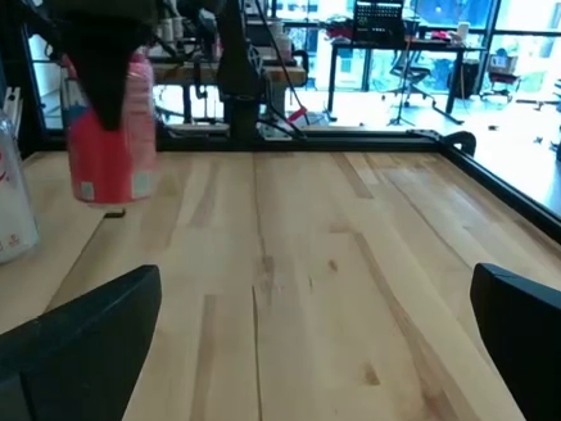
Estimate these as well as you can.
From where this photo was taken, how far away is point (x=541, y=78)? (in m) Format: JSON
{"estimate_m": 3.885}
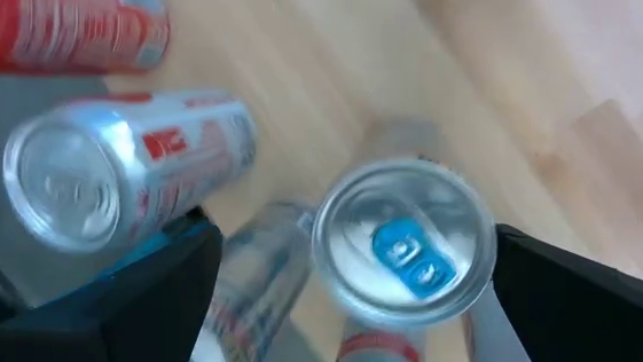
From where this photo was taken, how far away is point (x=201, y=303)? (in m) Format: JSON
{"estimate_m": 0.093}
